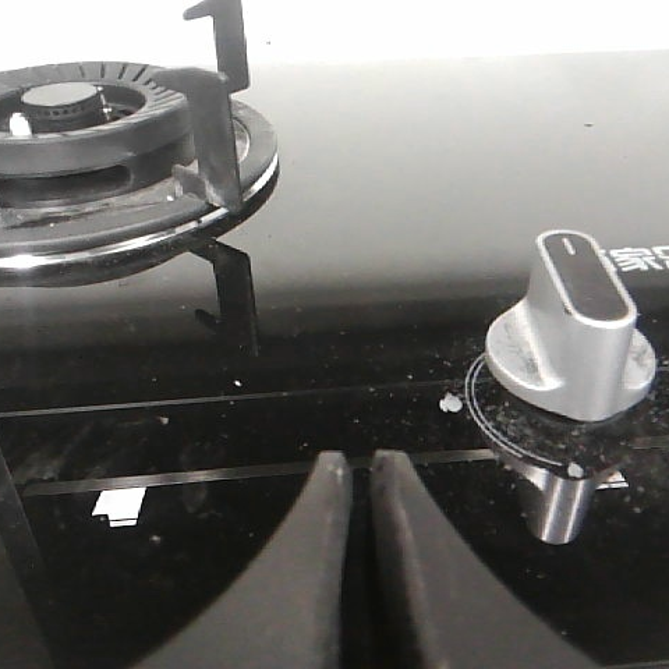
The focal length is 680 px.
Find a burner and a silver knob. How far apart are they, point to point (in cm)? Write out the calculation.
Burner: pixel (71, 166), depth ~ 26.6 cm
Silver knob: pixel (566, 349), depth ~ 16.4 cm
Gap in the image plane ~ 17.3 cm
Depth gap = 26.6 - 16.4 = 10.2 cm
Total distance = sqrt(gap in the image plane**2 + depth gap**2) = sqrt(17.3**2 + 10.2**2) = 20.1 cm
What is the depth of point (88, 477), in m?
0.172
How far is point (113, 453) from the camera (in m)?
0.179
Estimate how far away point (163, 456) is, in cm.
17.8
